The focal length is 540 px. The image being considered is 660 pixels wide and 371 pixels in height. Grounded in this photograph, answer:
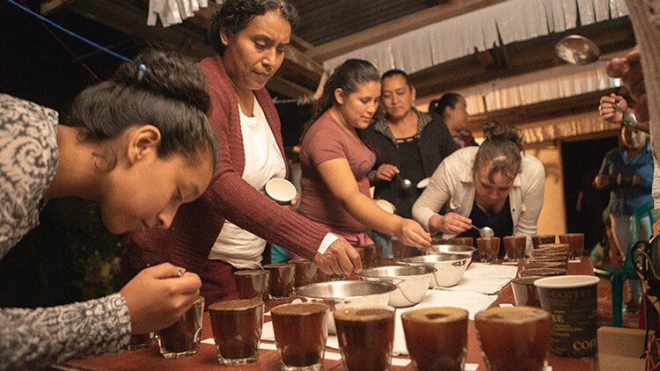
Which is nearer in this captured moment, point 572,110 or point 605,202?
point 572,110

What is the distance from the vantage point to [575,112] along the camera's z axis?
8438 millimetres

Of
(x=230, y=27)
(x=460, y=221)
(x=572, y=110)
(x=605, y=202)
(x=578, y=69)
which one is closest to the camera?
(x=230, y=27)

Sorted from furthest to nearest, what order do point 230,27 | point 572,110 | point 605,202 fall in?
point 605,202 → point 572,110 → point 230,27

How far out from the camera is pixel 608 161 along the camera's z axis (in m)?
4.85

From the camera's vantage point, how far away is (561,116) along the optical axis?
28.2 ft

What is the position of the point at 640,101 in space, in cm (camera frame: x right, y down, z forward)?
(67, -18, 116)

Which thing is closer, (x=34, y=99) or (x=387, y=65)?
(x=34, y=99)

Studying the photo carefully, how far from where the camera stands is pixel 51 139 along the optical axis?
3.17 feet

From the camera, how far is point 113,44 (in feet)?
13.0

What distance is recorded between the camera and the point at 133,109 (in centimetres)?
113

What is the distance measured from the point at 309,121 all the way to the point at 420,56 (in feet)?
5.61

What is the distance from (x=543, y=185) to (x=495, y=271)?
4.00ft

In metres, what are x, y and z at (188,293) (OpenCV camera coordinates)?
(-0.27, 0.20, 1.01)

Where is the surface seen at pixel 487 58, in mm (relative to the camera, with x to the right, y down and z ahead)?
(1561, -1264, 5320)

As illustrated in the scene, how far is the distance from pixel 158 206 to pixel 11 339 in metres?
0.40

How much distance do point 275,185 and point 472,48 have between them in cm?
256

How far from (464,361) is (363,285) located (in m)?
0.43

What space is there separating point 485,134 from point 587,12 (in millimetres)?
1245

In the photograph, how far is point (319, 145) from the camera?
241 cm

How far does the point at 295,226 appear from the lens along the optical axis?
158cm

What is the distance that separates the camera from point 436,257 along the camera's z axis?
6.27ft

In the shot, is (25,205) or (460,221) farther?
(460,221)
